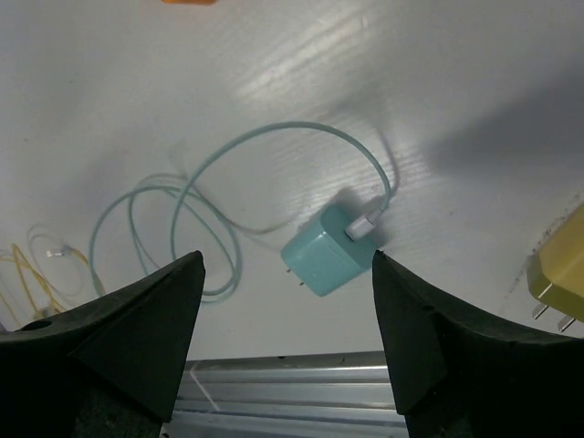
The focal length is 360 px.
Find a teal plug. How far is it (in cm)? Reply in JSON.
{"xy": [323, 255], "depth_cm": 20.6}
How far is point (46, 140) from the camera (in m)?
0.328
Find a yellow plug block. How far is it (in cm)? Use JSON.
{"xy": [557, 268], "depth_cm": 15.5}
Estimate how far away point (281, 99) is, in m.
0.204
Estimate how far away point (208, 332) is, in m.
0.355
